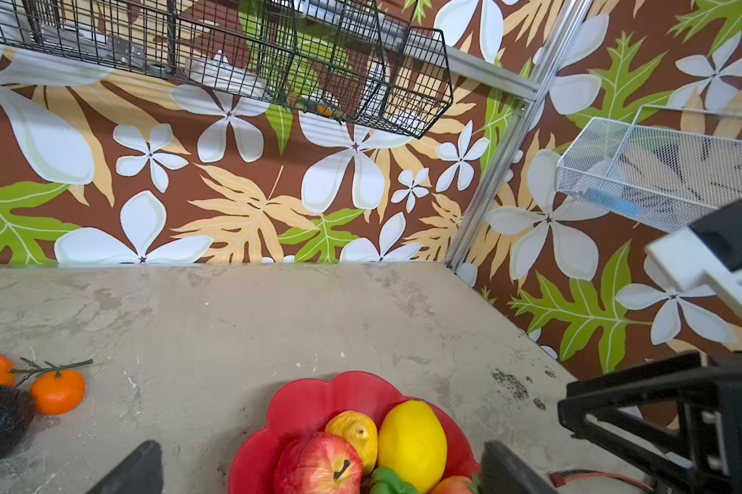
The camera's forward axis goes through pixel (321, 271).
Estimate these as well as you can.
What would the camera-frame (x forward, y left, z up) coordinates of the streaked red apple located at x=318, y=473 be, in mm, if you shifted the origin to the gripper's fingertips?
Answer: (168, 1, -96)
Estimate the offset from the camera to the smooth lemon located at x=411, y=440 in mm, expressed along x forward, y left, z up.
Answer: (322, -87, -151)
